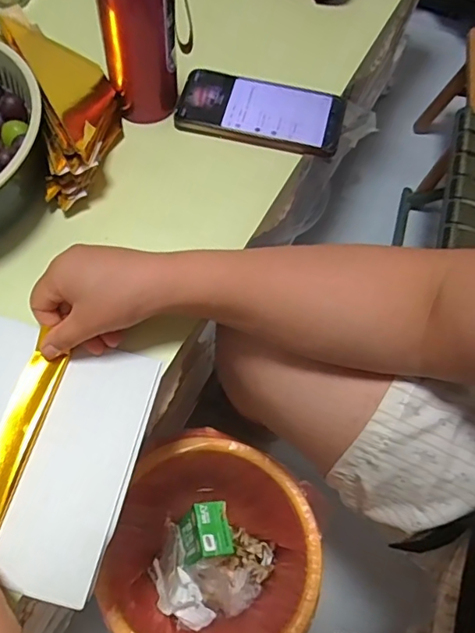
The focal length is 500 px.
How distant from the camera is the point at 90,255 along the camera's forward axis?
0.36 meters

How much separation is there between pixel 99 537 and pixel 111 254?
21.3 centimetres

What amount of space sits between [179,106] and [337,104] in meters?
0.16

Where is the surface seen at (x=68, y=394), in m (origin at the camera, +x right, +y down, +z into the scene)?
(-0.138, 0.064, 0.391)

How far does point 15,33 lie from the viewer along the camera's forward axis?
1.511ft

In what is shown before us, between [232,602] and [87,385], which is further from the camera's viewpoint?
[232,602]

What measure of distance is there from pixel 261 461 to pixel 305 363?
9.20 inches

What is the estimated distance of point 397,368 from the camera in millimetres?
403

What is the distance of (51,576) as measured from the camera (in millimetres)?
339

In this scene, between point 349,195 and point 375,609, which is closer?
point 375,609

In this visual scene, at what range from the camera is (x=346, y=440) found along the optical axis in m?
0.44

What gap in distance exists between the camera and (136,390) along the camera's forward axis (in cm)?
40.4

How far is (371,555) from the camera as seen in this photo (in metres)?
0.82

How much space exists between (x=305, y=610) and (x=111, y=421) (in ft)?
1.08

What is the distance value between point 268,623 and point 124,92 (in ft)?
1.96

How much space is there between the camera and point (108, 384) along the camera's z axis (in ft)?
1.31

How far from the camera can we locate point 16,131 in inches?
18.25

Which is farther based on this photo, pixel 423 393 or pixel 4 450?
pixel 423 393

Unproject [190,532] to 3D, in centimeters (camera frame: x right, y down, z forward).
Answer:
(-6.3, 28.2, 64.2)

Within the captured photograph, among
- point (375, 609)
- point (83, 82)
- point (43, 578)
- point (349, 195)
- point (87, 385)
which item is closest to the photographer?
point (43, 578)

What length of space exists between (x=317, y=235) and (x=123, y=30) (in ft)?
2.74

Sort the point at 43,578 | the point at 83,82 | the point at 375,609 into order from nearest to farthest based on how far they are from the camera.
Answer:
the point at 43,578 → the point at 83,82 → the point at 375,609

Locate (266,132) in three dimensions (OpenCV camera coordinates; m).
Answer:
(0.025, -0.179, 0.502)
